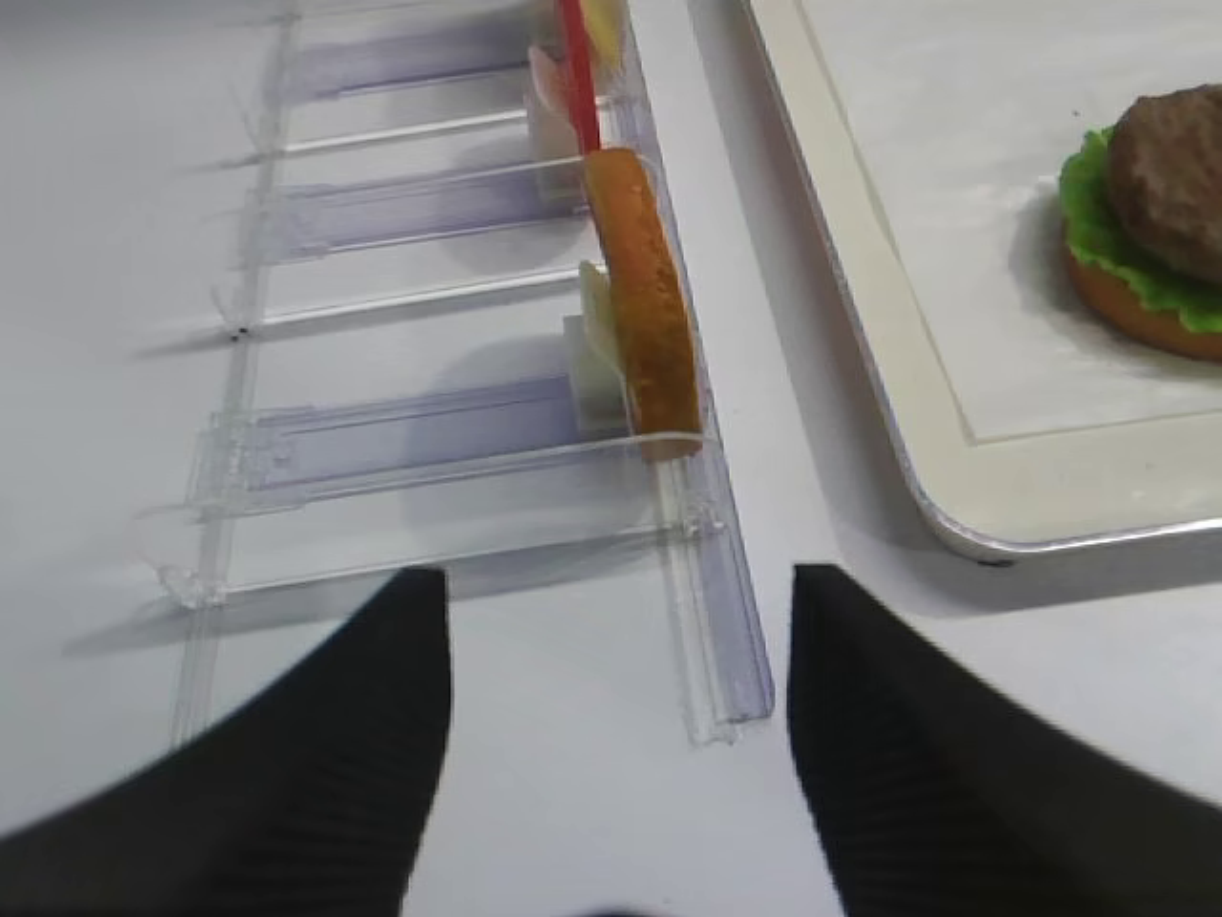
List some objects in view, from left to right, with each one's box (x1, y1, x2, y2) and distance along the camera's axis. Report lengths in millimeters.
- clear acrylic rack: [139, 0, 773, 743]; 382 mm
- white tray: [748, 0, 1222, 562]; 306 mm
- green lettuce leaf: [1060, 128, 1222, 332]; 338 mm
- brown burger patty: [1107, 86, 1222, 283]; 327 mm

